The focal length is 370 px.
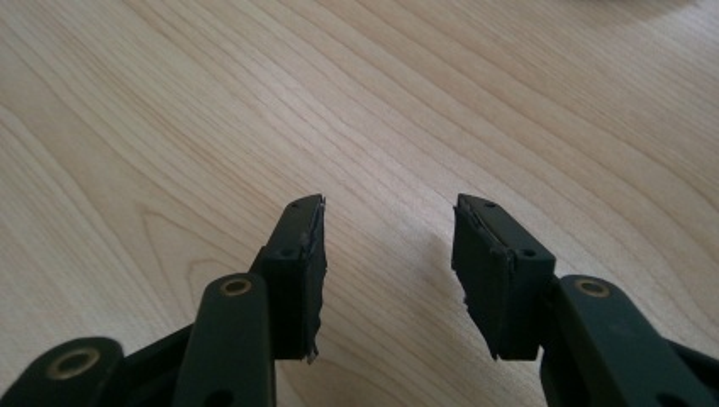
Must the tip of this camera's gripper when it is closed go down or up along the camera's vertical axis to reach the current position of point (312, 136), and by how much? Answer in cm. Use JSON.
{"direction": "up", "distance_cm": 3.2}

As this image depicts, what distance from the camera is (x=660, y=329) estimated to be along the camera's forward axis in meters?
0.116

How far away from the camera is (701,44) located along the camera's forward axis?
0.142 meters

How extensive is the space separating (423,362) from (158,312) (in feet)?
0.300

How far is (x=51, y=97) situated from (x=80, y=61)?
0.064 ft

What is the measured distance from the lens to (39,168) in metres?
0.145

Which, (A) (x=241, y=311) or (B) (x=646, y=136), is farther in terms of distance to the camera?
(B) (x=646, y=136)

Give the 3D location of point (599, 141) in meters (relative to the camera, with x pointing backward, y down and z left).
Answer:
(-0.134, -0.023, -0.088)

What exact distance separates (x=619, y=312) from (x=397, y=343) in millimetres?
72

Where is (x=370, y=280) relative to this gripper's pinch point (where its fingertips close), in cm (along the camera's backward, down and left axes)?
(-1.3, 2.0, 0.5)

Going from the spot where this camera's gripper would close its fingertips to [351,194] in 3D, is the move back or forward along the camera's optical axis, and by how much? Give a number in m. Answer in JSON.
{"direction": "forward", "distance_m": 0.022}

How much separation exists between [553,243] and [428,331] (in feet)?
0.172

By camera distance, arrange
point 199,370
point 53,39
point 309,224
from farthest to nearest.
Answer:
1. point 53,39
2. point 309,224
3. point 199,370

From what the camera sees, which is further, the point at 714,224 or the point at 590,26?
the point at 590,26

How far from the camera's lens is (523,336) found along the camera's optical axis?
0.074 meters

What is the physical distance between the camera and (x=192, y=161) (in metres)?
0.142

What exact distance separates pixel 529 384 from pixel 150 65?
18.7 cm

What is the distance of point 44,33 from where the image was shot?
164mm

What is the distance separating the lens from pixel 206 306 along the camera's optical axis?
6.3 cm

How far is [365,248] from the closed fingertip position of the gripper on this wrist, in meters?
0.020

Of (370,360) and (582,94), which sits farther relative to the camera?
(582,94)

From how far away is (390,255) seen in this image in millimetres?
128

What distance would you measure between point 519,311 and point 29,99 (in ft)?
0.658

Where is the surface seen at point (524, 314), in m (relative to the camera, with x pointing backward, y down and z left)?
(-0.073, 0.022, -0.033)

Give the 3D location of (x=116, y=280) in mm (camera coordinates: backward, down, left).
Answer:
(-131, 28, 87)

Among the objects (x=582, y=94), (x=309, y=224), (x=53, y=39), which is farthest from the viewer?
(x=53, y=39)

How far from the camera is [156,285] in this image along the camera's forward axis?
13.0 centimetres
